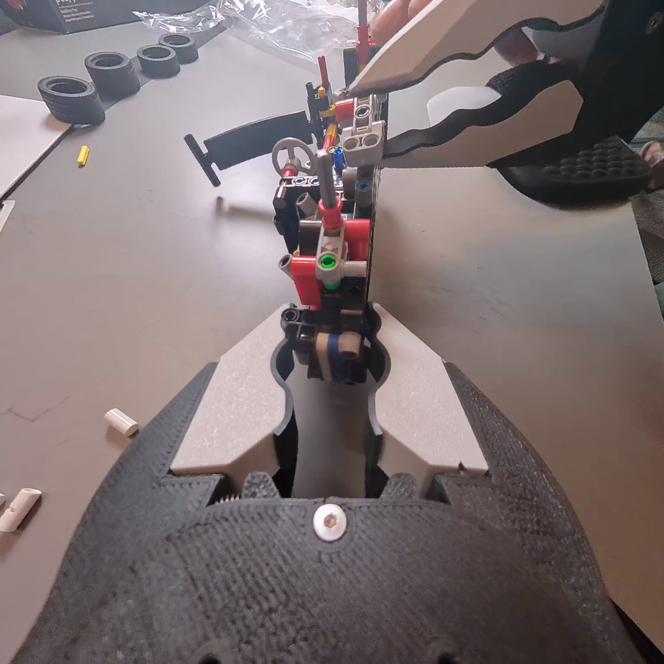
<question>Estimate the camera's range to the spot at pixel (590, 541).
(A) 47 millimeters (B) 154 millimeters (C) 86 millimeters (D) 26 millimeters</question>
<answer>B</answer>
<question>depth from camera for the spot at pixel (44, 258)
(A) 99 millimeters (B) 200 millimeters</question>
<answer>B</answer>
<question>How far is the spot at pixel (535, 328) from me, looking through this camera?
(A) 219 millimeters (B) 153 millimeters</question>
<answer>A</answer>
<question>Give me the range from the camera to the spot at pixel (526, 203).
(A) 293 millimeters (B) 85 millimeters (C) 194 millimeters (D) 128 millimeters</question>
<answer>A</answer>
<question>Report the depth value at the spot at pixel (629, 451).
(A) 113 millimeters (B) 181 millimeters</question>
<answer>B</answer>
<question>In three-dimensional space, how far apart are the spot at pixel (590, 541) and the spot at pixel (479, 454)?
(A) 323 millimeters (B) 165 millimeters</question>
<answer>B</answer>
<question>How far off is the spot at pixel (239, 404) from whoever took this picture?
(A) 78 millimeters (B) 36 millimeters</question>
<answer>A</answer>
